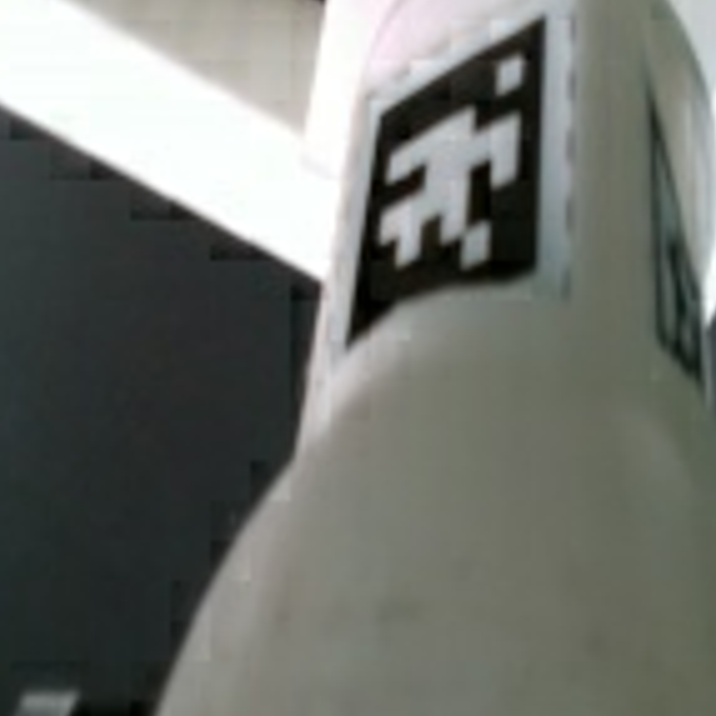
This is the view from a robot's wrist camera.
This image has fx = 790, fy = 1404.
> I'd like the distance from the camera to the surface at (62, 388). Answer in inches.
around 9.7 inches
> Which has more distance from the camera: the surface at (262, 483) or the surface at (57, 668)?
the surface at (57, 668)
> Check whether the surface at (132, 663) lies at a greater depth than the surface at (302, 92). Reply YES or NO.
YES
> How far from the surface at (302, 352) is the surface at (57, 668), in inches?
around 5.5 inches
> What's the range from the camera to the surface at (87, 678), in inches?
around 12.2 inches
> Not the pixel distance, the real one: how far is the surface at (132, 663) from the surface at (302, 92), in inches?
around 7.2 inches
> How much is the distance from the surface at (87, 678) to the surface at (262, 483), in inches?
around 4.0 inches
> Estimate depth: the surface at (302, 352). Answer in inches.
around 9.1 inches
